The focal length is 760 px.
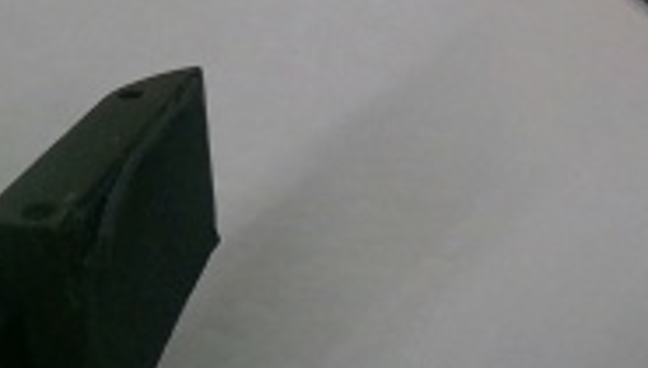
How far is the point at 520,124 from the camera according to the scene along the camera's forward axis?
0.158 metres

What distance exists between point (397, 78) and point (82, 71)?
61mm

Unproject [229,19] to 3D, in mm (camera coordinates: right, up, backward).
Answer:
(-19, 33, -153)

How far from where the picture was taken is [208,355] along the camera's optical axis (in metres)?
0.130

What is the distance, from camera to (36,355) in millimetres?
72

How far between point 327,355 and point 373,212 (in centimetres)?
2.8

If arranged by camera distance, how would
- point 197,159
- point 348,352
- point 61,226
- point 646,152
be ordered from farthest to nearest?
point 646,152 > point 348,352 > point 197,159 > point 61,226

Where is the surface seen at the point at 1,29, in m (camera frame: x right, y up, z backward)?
(-0.058, 0.028, -0.142)

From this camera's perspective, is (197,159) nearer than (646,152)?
Yes

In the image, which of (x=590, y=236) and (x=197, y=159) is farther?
(x=590, y=236)

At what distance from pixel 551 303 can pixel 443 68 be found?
0.174 ft

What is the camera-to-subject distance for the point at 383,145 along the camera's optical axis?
0.492ft

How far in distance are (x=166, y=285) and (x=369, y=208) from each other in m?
0.062

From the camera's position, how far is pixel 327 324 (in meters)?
0.136

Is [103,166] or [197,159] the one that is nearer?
[103,166]

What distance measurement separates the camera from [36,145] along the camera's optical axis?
13.6 cm

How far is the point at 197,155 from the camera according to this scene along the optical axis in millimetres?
97

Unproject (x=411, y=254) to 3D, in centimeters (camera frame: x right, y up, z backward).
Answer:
(1.7, -1.3, -14.4)

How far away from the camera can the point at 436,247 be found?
0.145 m

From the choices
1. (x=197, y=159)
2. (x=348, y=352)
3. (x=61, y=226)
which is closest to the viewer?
(x=61, y=226)

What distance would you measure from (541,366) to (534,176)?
0.124 feet

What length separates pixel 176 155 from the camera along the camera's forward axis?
0.089 metres

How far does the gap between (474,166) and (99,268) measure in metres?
0.096
